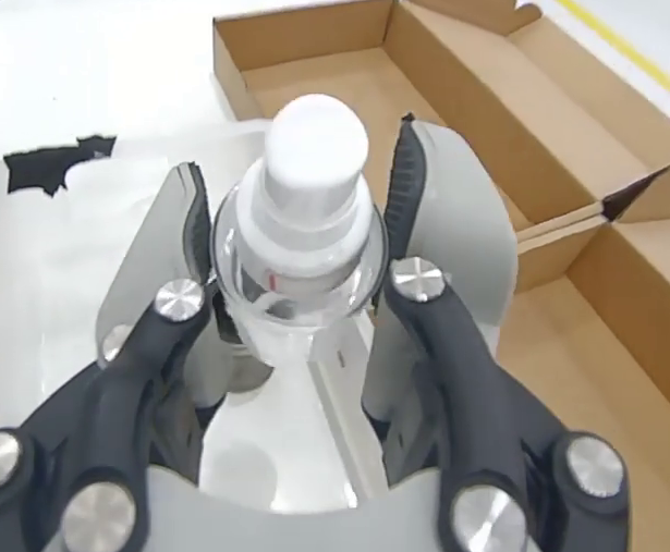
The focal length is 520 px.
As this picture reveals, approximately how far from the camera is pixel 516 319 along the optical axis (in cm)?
41.4

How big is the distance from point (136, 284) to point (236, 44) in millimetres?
463

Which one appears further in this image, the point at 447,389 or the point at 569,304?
the point at 569,304

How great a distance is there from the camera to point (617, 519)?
0.070 meters

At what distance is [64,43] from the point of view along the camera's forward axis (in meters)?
0.511

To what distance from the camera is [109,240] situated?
394 mm

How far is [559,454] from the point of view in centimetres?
7.5

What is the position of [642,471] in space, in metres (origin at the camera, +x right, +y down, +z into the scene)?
(0.198, 0.126, 0.367)

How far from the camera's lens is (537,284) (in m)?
0.430

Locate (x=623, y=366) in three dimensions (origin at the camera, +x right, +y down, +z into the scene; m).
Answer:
(0.211, 0.066, 0.405)

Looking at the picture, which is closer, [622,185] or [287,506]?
[287,506]

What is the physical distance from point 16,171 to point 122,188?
0.218ft

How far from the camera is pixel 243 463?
1.109 ft

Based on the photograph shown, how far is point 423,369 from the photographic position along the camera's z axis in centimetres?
8.5

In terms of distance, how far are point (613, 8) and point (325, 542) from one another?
2.548 m

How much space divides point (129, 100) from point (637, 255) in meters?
0.459

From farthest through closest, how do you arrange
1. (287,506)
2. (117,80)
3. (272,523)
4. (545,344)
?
(117,80) → (545,344) → (287,506) → (272,523)

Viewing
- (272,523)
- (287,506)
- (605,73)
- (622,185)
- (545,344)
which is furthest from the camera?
(605,73)

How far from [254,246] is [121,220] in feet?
1.039

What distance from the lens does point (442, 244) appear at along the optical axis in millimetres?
106

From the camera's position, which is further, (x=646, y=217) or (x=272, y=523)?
(x=646, y=217)

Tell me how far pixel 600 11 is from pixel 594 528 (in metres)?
2.462

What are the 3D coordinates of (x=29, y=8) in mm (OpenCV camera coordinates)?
(-354, -301, 533)
